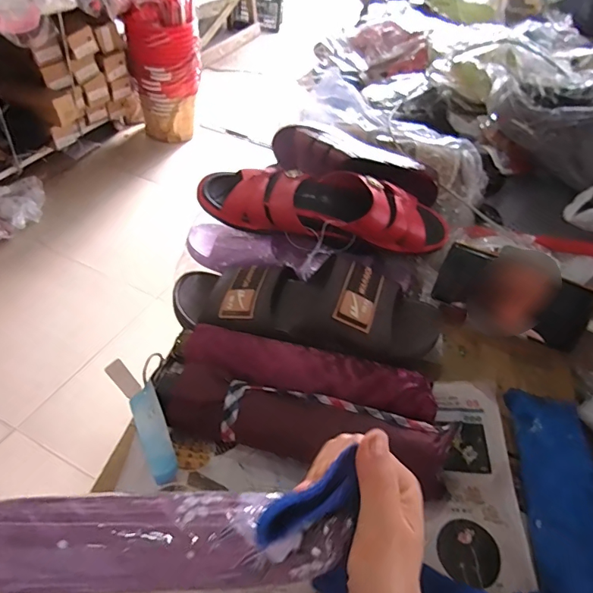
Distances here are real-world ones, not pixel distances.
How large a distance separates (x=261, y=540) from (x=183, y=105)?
7.828 ft

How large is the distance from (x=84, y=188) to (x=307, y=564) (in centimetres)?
217.5

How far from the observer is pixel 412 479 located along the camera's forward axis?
27.1 cm

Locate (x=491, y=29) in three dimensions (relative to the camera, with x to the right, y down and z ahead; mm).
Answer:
(361, -495, 822)

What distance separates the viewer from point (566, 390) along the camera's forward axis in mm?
482

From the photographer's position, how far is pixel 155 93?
86.52 inches

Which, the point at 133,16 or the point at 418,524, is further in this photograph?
the point at 133,16

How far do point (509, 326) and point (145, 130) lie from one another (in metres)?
2.295

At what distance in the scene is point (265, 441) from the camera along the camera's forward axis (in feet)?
1.340

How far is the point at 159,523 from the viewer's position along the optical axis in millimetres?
257

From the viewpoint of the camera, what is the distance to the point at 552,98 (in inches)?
23.87

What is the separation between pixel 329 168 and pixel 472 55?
0.412 meters

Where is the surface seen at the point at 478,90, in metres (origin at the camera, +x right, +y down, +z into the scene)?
(0.304, -0.345, 0.741)

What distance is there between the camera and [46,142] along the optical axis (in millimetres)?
1908

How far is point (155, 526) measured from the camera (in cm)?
25.6

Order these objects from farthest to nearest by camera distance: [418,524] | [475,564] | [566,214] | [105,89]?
1. [105,89]
2. [566,214]
3. [475,564]
4. [418,524]

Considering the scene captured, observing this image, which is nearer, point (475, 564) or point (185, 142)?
point (475, 564)

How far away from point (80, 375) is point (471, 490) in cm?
125.4

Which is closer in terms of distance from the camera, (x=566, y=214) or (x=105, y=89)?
(x=566, y=214)

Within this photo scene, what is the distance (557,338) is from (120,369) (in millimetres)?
466

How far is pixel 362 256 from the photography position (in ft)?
1.871

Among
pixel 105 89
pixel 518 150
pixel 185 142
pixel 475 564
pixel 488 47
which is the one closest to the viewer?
pixel 475 564

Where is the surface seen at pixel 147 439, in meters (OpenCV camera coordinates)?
(-0.141, 0.135, 0.418)
